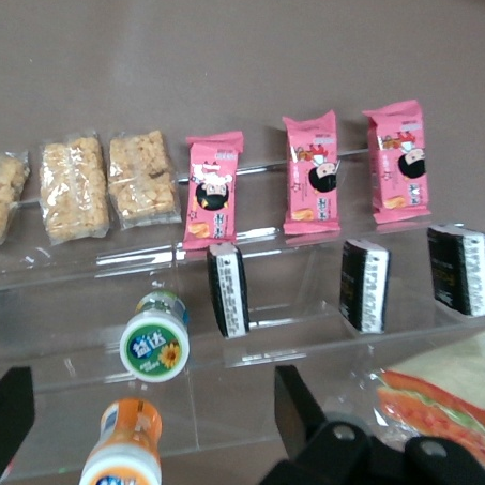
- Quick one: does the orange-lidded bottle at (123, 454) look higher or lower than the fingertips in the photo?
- lower
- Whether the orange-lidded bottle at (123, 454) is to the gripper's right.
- no
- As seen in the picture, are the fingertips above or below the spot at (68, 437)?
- above
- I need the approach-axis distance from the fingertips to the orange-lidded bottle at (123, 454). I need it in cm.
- 10.4 centimetres
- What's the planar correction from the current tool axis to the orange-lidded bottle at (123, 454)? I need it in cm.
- left by 3.1 centimetres / down by 11.1 centimetres
